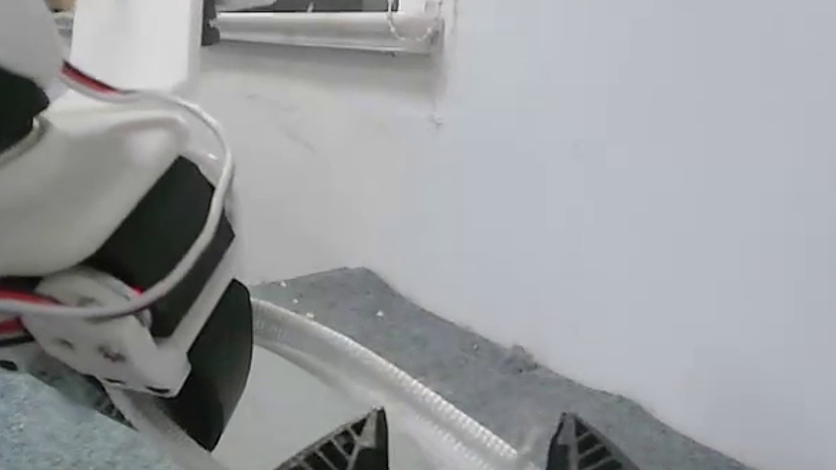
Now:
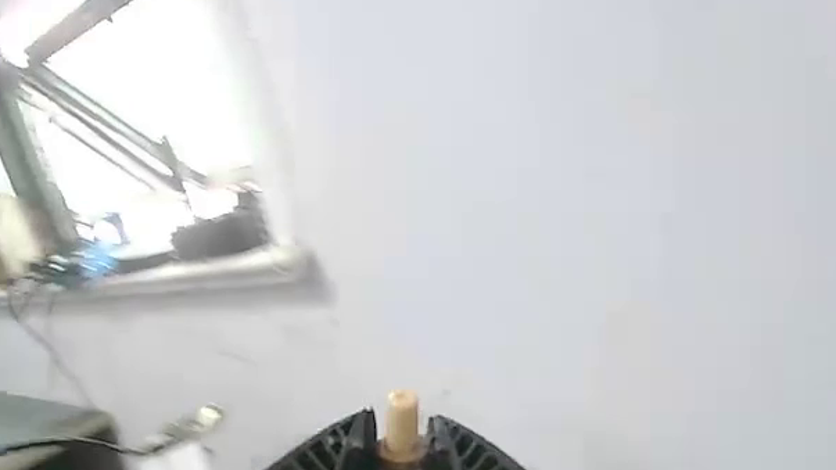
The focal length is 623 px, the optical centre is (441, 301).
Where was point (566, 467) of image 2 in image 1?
[651, 402]
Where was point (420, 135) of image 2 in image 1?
out of view
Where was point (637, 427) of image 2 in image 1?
[786, 385]
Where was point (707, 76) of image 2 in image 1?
out of view
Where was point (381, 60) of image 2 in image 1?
out of view
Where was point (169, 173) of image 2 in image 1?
out of view
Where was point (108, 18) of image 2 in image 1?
out of view
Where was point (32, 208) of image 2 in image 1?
out of view
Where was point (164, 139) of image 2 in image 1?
out of view
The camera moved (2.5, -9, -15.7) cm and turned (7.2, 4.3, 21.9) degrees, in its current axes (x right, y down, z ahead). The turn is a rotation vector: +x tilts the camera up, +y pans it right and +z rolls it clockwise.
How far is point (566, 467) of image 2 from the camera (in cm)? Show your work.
In image 1: (651, 402)
Lens distortion: small
Corrected for the turn = (651, 402) rotated by (-7.2, -4.3, -21.9) degrees = (642, 401)
Parallax in x = 642 - 566 = 76 px
Pixels from centre = 642 - 441 = 201 px
Depth = (focal length × move right - pixels from centre × move ahead) / parallax = (623 × 2.5 - 201 × (-15.7)) / 76 = (1557.5 - (-3155.7)) / 76 = 4713.2 / 76 = 62.0 cm
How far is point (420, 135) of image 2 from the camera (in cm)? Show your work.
In image 1: out of view, so can't triangulate
Depth ≈ 58.9 cm
